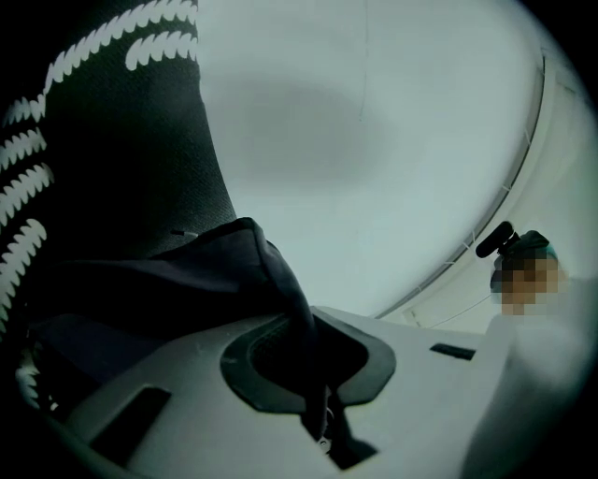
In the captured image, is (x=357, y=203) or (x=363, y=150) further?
(x=357, y=203)

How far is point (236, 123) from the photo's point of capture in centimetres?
20.1

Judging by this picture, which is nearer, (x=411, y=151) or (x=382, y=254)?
(x=411, y=151)

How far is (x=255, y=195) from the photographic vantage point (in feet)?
1.03

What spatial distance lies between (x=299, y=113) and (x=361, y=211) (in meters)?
0.33

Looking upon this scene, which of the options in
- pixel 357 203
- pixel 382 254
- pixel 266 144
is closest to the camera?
pixel 266 144

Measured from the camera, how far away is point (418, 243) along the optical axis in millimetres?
695

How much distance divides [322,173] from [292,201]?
10.0 centimetres

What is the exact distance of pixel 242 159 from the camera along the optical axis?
25.0 centimetres

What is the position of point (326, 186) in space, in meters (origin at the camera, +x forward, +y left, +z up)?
(0.341, -0.068, 0.130)

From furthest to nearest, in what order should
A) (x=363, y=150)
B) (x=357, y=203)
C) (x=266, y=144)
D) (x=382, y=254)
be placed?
(x=382, y=254), (x=357, y=203), (x=363, y=150), (x=266, y=144)

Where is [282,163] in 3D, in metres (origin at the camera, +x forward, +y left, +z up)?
(0.277, 0.036, 0.158)

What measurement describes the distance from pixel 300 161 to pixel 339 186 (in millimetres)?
126

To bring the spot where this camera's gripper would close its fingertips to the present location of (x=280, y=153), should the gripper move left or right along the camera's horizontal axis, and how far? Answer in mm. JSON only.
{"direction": "left", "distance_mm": 46}

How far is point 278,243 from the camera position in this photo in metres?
0.45

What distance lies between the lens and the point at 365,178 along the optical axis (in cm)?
34.4

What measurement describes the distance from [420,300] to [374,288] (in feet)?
5.56

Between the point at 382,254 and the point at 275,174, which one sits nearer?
the point at 275,174

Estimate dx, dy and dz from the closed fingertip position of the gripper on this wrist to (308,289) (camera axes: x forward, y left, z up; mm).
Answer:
(607, -41, -218)

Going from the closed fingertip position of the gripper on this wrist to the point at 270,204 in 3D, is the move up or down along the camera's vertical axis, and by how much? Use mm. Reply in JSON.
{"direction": "up", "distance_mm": 137}

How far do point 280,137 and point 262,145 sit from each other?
1.54 inches

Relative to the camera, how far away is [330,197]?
0.37m

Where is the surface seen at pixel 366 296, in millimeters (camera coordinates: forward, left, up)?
(1044, -549, -475)

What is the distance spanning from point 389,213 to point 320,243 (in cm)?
27.8

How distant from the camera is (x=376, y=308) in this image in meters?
1.30

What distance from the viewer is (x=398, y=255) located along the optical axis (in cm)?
72.1

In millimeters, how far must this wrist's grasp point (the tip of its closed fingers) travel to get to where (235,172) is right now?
283
